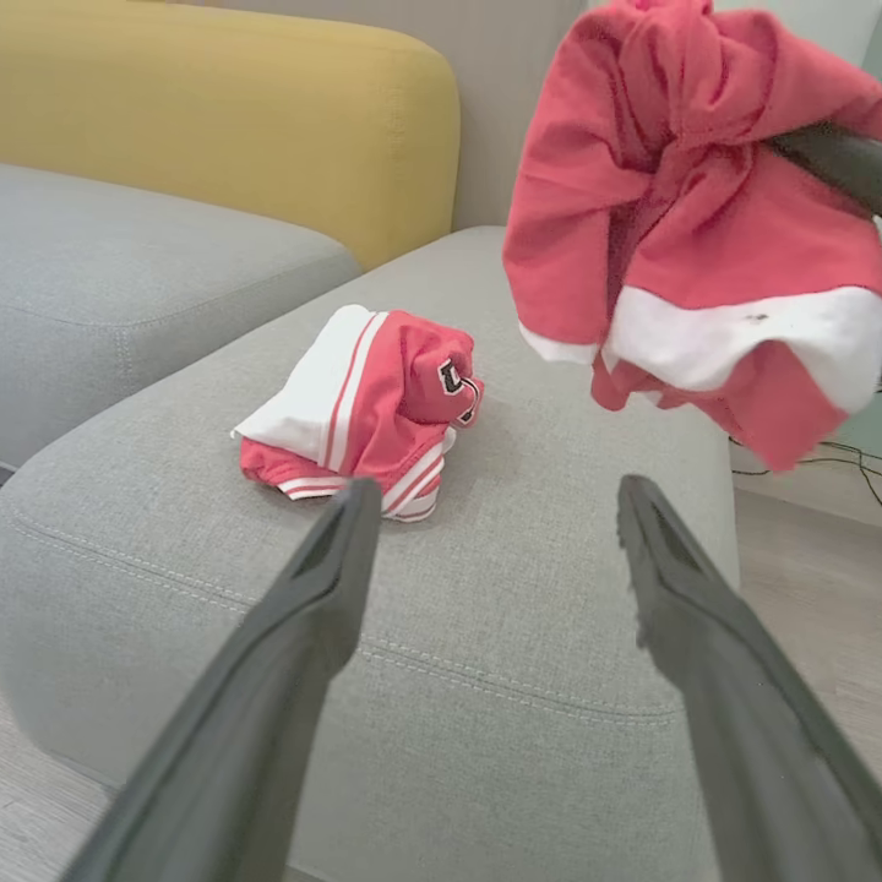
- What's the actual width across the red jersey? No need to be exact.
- Approx. 0.12 m.
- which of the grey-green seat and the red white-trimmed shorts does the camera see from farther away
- The grey-green seat.
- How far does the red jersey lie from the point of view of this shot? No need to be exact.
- Approx. 0.38 m.
